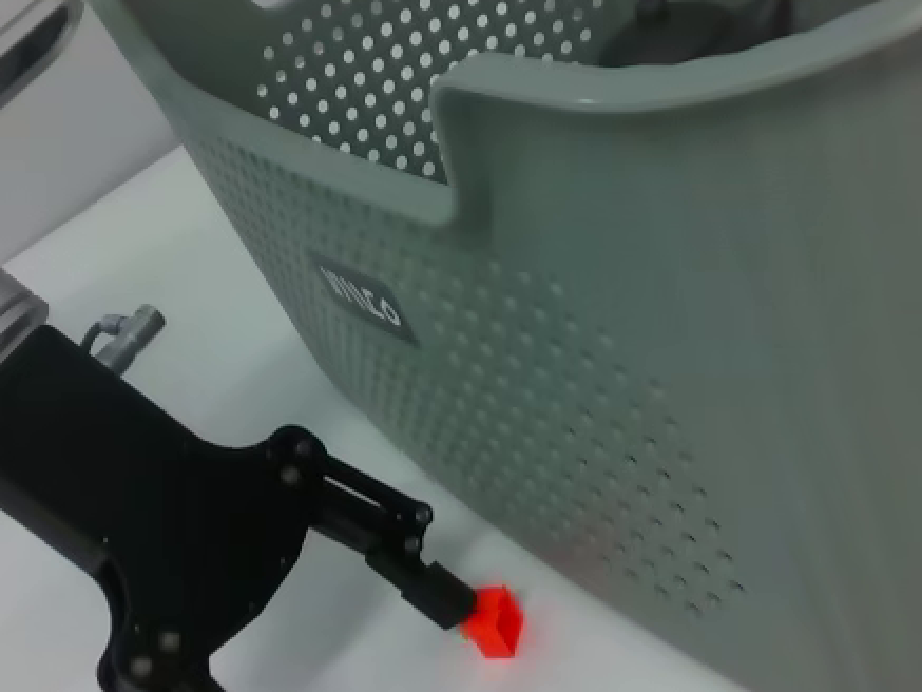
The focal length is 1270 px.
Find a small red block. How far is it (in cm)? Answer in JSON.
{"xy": [494, 619], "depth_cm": 37.5}
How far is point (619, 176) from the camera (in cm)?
20.4
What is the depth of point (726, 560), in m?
0.28
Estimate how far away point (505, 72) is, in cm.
20.7
